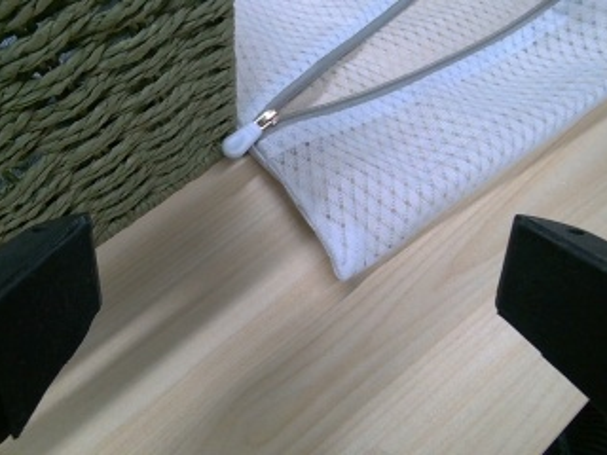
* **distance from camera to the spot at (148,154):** 15 cm
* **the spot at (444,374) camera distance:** 17 cm
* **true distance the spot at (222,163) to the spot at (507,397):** 16 cm
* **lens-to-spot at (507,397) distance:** 17 cm
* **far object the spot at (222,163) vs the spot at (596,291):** the spot at (222,163)
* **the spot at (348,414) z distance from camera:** 16 cm
